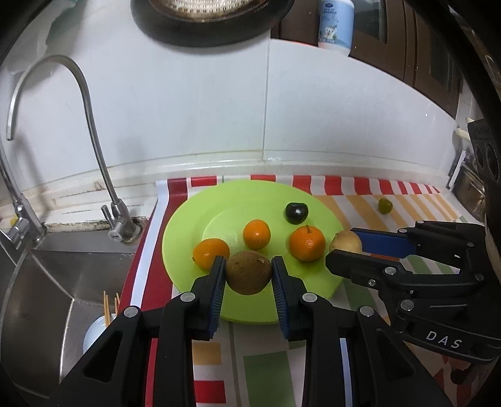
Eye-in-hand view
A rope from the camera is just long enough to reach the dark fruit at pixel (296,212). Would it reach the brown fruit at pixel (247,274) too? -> yes
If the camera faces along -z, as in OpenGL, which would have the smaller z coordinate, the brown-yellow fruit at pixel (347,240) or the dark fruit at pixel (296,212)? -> the dark fruit
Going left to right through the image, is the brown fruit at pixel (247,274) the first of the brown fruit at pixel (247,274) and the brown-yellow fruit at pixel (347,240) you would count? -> yes
